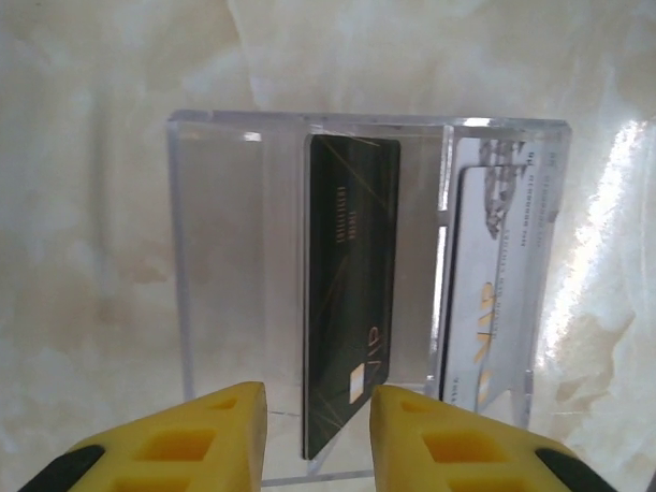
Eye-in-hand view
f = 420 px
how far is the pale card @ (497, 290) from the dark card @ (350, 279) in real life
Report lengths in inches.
about 2 inches
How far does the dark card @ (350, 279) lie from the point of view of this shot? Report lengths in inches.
about 5 inches
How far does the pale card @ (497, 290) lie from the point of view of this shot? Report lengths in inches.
about 5 inches
